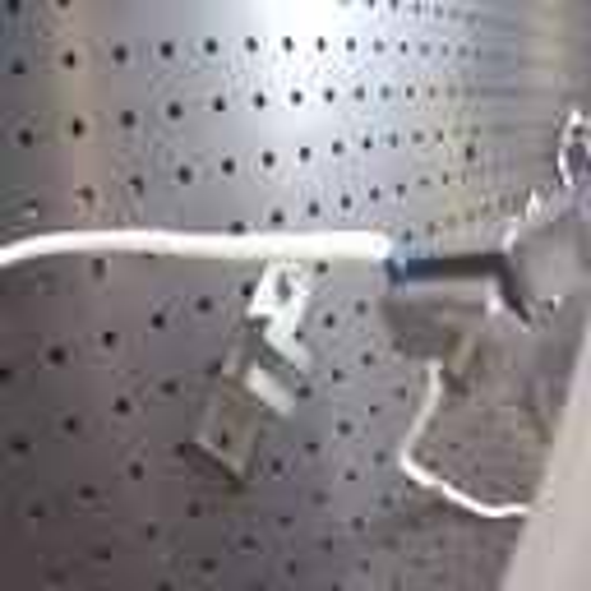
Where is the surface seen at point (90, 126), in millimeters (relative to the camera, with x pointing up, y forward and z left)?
(59, 203, 96)

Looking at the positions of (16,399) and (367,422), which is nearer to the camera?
(16,399)

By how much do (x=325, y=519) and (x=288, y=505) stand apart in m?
0.028

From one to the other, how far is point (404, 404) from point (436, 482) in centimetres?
4.8

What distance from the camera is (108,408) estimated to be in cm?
20.7

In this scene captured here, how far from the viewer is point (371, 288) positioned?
0.977ft

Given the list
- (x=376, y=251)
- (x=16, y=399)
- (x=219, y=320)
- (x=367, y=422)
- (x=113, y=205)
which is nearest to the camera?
(x=376, y=251)

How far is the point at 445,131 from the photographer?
1.129ft

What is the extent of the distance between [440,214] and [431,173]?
2.3 cm

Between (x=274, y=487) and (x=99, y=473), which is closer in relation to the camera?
(x=99, y=473)

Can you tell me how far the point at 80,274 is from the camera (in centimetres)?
20.1

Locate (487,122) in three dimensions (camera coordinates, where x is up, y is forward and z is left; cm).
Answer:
(11.2, 37.8, -15.7)

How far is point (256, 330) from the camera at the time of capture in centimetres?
23.5

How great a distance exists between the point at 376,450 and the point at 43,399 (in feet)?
0.646

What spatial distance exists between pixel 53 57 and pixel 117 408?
127 millimetres

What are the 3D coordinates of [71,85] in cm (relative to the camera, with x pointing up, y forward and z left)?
(7.3, 19.7, 10.4)

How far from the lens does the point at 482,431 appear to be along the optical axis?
1.198ft

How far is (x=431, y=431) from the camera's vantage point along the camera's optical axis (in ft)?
1.080

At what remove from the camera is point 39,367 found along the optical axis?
0.189 metres

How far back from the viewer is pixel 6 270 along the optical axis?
0.182 m

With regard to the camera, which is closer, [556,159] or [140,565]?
[140,565]

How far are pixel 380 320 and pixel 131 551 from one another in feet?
0.587

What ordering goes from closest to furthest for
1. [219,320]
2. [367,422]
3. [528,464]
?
[219,320] < [367,422] < [528,464]
